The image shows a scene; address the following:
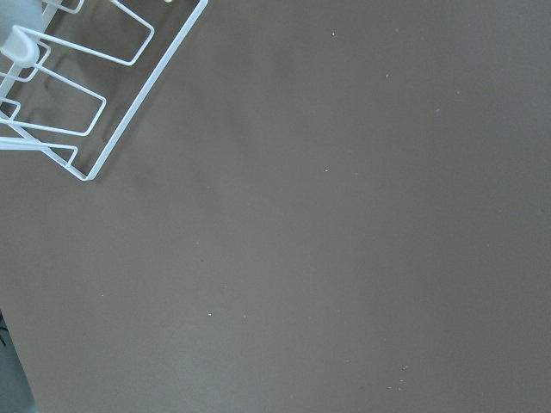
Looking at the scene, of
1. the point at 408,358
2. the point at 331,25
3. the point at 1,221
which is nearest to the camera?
the point at 331,25

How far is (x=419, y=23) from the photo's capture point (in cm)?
38.4

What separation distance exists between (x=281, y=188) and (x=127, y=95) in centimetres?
19.1

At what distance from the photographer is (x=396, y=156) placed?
1.322 feet

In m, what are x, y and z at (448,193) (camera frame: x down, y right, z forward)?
(-0.016, 0.174, 0.403)

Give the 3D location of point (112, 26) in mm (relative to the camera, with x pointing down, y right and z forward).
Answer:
(-191, -171, 418)

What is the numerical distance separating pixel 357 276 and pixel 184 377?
230 mm

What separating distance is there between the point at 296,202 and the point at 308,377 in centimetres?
19.6

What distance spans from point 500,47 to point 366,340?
322 millimetres

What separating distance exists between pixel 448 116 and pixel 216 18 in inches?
9.88

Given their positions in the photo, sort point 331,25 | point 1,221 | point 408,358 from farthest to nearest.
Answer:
point 1,221, point 408,358, point 331,25

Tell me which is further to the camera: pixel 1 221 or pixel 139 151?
pixel 1 221

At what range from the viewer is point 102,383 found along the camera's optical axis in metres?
0.474

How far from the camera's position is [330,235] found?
0.421 metres

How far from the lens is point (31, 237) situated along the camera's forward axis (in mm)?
458

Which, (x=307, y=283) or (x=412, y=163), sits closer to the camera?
(x=412, y=163)

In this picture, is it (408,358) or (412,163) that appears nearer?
(412,163)

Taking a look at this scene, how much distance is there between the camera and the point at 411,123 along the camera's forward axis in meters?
0.397

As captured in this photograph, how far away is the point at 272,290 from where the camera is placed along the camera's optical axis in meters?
0.436

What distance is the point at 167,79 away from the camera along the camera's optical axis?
1.367 feet

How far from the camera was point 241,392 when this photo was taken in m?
0.456

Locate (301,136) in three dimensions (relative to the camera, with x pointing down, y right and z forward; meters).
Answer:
(-0.074, 0.026, 0.410)

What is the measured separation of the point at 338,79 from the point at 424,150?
111 mm
